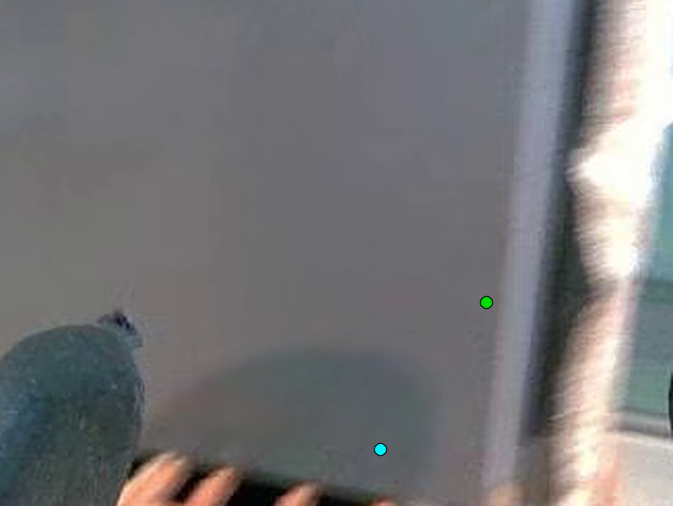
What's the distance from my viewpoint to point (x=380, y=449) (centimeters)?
About 41.7 centimetres.
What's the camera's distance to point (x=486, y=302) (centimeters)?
About 37.1 centimetres.
